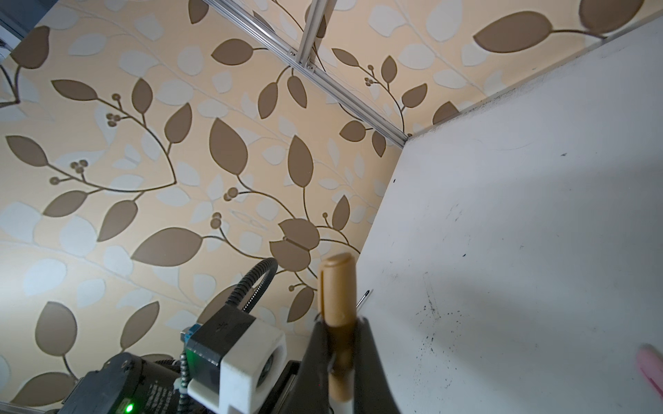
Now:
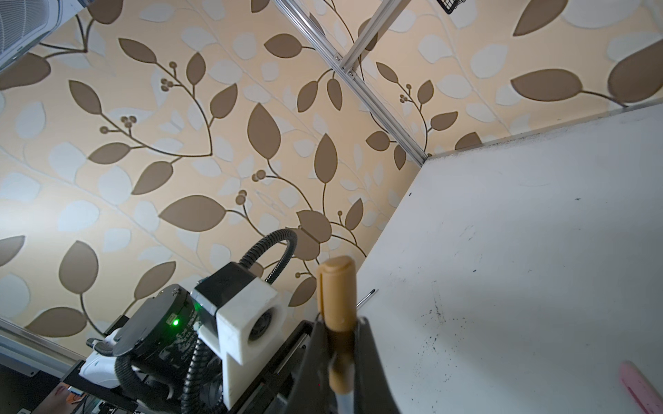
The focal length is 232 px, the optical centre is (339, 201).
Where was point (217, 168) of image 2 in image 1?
[185, 195]
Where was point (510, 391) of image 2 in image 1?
[515, 394]
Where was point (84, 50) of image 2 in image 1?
[16, 101]
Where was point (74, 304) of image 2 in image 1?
[58, 367]
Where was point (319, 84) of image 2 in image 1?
[278, 85]
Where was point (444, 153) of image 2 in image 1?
[423, 130]
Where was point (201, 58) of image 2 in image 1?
[145, 83]
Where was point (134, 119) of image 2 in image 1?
[84, 163]
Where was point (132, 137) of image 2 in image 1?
[87, 182]
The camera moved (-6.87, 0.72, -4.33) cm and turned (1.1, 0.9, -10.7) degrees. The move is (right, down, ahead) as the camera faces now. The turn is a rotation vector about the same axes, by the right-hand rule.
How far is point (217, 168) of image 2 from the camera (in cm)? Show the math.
Same point in image 1: (185, 195)
Lens distortion: small
With the camera's turn undone = (185, 195) rotated by (-1.1, -0.9, 10.7) degrees = (183, 170)
Parallax in x = 183 - 217 = -34 px
Pixels from centre = 183 - 339 = -156 px
Depth = (focal length × move right - pixels from centre × move ahead) / parallax = (232 × (-6.87) - (-156) × (-4.33)) / (-34) = (-1593.84 - 675.48) / (-34) = -2269.32 / (-34) = 66.7 cm
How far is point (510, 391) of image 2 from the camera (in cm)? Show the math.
Same point in image 1: (515, 394)
Lens distortion: small, but non-square pixels can throw off triangulation
Estimated depth ≈ 29.3 cm
